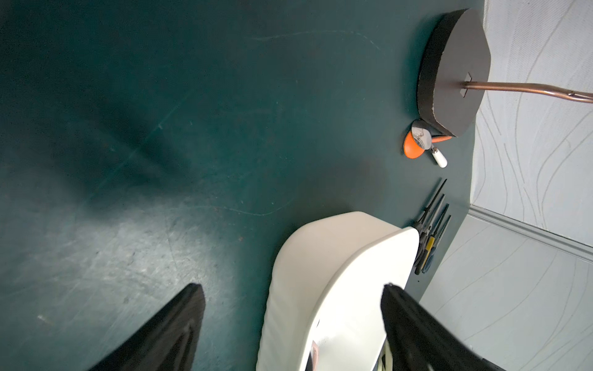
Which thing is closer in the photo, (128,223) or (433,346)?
(433,346)

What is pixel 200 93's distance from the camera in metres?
0.109

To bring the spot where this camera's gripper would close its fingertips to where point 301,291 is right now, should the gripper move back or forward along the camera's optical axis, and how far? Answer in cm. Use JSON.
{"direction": "forward", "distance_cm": 5.0}

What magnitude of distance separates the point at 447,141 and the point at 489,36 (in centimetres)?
16.1

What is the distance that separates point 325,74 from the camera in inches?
6.12

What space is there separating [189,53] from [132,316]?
0.471 feet

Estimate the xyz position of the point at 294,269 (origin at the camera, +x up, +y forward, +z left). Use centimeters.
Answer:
(-6.3, 15.7, 0.0)

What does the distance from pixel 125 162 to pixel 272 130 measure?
83mm

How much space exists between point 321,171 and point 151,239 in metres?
0.132

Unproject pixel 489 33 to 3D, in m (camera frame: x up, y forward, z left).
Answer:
(0.218, 0.328, -0.310)

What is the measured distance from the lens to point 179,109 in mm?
106

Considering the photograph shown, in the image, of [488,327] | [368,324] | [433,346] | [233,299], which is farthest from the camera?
[488,327]

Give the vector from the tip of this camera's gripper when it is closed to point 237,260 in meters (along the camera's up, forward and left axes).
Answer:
(-0.007, 0.064, 0.044)

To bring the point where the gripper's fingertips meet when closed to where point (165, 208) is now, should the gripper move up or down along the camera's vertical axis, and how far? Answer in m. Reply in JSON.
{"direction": "up", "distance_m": 0.035}

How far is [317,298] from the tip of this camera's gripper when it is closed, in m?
0.046

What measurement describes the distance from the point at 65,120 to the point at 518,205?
2.923 feet

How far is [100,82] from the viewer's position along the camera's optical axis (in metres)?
0.086

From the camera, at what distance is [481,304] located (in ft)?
2.012

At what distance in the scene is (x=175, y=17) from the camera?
9.4 centimetres

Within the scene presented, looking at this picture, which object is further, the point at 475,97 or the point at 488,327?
the point at 488,327

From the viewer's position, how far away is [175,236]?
125 mm

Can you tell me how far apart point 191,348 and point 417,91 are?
291 millimetres

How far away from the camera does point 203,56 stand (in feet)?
0.345

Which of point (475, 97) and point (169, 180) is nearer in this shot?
point (169, 180)

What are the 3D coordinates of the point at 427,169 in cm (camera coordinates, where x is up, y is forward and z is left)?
(1.6, 34.9, -22.6)

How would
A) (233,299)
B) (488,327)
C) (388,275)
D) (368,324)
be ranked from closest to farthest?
(233,299) < (388,275) < (368,324) < (488,327)

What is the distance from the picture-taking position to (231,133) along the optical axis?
4.97 inches
